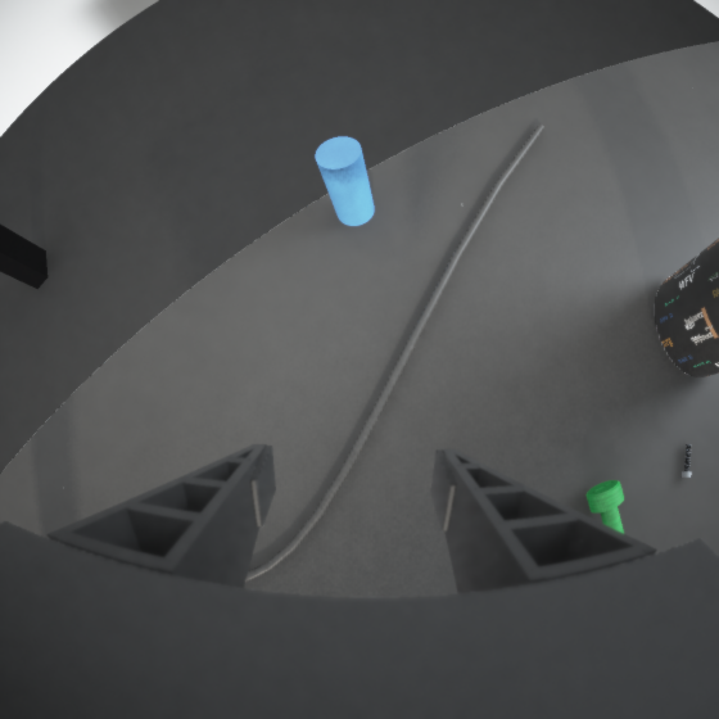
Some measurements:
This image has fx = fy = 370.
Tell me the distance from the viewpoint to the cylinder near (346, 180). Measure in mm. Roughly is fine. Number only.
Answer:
171
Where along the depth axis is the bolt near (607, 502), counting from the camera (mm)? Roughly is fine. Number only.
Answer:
143
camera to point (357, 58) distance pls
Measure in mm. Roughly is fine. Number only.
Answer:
1270
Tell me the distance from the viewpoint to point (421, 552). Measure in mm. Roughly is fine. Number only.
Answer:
170
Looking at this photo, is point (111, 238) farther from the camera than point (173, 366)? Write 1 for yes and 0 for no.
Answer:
1
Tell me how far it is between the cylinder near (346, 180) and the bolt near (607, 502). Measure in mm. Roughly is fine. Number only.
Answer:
204
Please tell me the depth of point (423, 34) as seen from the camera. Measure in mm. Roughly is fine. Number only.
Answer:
1264
